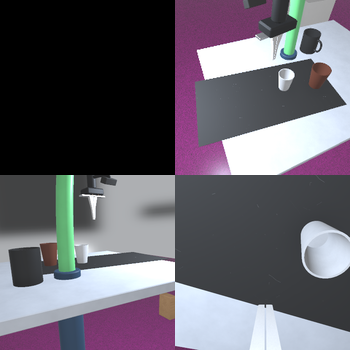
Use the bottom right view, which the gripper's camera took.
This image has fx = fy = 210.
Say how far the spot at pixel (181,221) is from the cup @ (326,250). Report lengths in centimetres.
22.8 cm
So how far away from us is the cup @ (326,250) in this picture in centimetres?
32.4 cm
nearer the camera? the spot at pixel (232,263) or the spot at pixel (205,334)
the spot at pixel (232,263)
